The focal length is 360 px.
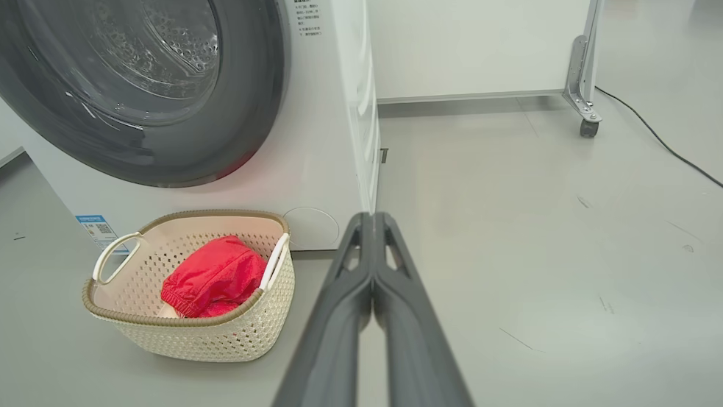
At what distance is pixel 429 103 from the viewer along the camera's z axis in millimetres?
1333

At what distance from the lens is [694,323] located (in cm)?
53.3

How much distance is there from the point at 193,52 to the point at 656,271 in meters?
0.85

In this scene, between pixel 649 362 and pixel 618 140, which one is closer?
pixel 649 362

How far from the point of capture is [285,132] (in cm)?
56.0

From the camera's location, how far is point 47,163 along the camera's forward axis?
0.63 meters

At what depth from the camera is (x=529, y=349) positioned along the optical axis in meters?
0.54

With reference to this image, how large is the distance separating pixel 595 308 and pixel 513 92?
75.8 cm

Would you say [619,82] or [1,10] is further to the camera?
[619,82]

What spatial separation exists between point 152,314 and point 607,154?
1117mm

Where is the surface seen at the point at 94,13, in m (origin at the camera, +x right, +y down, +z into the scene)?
(-0.391, -0.278, 0.517)

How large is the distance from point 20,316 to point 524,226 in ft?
3.46

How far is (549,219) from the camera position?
76.5 cm

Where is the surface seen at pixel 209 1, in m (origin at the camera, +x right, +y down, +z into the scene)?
(-0.188, -0.251, 0.446)

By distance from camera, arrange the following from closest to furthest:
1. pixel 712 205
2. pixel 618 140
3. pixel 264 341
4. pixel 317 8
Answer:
pixel 317 8 → pixel 264 341 → pixel 712 205 → pixel 618 140

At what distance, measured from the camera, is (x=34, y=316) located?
0.68 m

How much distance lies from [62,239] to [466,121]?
1203mm

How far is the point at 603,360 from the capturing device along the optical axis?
50.8cm

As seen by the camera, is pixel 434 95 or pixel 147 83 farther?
pixel 434 95

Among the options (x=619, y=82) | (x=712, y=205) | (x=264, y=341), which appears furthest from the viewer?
(x=619, y=82)

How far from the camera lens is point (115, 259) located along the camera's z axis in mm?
584

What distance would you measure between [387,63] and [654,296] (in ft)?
2.95

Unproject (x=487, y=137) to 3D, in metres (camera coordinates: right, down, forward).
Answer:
(0.376, -0.197, 1.081)
